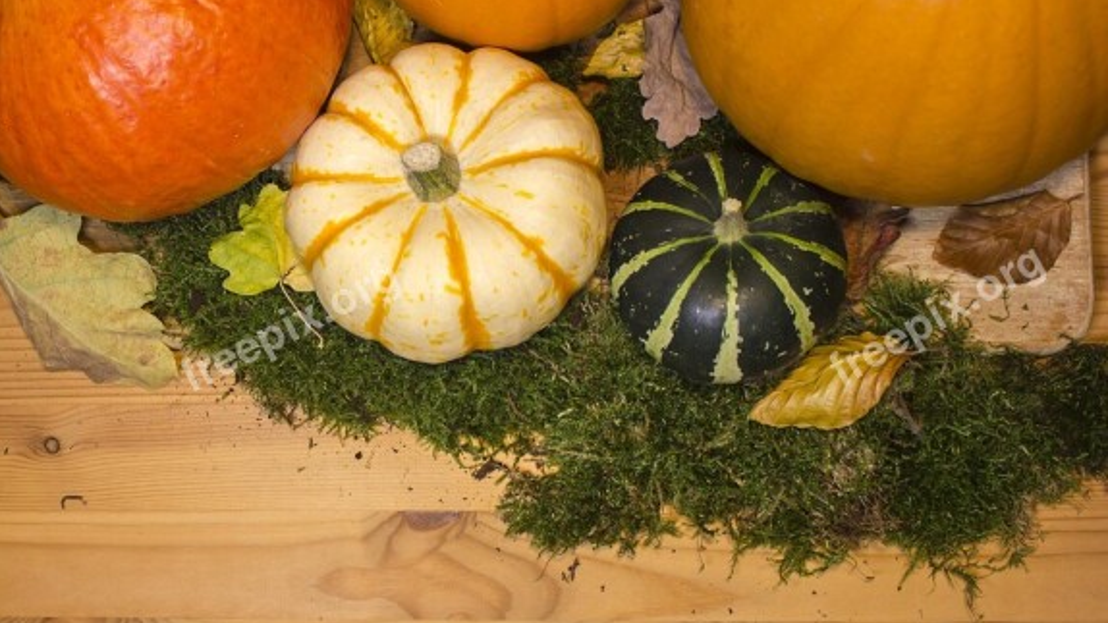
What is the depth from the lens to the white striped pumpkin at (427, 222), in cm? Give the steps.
Opposite edges: (285, 201), (607, 201)
True size across the line of sight ≈ 10.0 cm
Size in pixels = 607 − 285 = 322 px
Focal length ≈ 1780 px
Depth = focal length × true size ÷ size in pixels = 1780 × 10.0 ÷ 322 = 55.3 cm
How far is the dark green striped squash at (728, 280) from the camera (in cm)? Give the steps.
Opposite edges: (608, 265), (848, 265)
True size across the line of sight ≈ 7.4 cm
Size in pixels = 848 − 608 = 240 px
Depth = focal length × true size ÷ size in pixels = 1780 × 7.4 ÷ 240 = 54.9 cm
